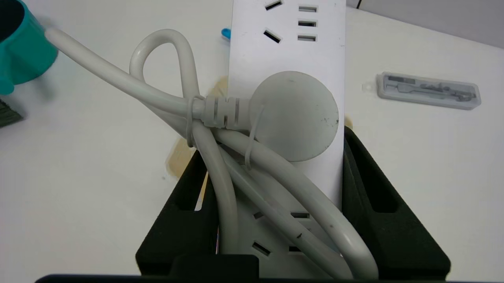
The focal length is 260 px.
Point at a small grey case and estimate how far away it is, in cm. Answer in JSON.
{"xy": [403, 87], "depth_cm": 34.7}
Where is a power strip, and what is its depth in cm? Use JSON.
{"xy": [288, 32], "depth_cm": 11.3}
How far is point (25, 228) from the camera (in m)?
0.292
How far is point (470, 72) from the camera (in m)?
0.372
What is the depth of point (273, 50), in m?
0.111
